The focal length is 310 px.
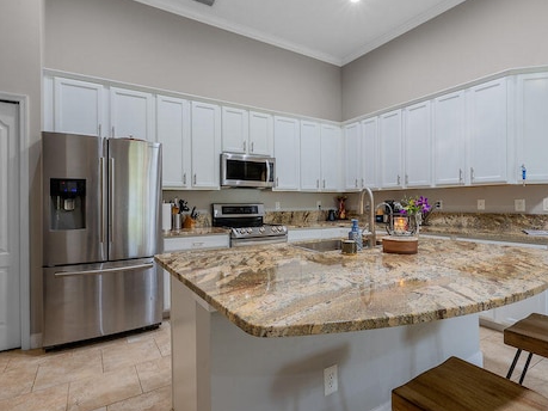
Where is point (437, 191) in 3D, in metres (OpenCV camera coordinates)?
(2.04, -0.18, 3.88)

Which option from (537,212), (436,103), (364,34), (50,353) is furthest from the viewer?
(364,34)

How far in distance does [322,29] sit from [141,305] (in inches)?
159

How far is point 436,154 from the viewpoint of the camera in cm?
359

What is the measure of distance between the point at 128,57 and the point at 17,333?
9.55ft

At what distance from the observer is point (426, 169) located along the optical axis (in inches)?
145

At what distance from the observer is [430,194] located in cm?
396

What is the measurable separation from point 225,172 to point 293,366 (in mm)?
2722

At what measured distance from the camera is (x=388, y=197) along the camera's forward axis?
443cm

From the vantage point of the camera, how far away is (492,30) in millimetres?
3329

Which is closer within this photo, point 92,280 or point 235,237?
point 92,280

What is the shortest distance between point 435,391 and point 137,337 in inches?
100

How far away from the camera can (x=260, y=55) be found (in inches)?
174

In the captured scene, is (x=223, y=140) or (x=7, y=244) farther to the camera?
(x=223, y=140)

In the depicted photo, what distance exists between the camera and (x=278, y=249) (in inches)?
73.7

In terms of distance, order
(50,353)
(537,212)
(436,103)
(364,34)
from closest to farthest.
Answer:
(50,353)
(537,212)
(436,103)
(364,34)

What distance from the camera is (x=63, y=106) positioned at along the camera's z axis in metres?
2.91

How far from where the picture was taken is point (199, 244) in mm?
3244

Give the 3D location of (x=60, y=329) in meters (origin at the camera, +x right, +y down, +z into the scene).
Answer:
(-1.71, 0.98, 2.50)

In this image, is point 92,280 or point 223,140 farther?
point 223,140

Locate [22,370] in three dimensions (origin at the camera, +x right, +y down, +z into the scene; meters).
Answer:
(-1.80, 1.18, 2.25)

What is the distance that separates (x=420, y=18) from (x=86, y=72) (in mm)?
4005

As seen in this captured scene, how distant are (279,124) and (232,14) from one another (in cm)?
147
